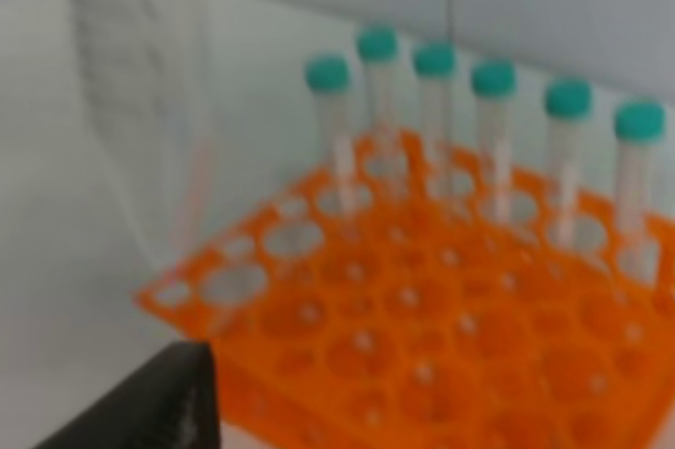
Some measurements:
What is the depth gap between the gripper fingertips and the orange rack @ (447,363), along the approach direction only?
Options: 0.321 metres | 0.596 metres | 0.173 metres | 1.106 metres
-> 0.173 metres
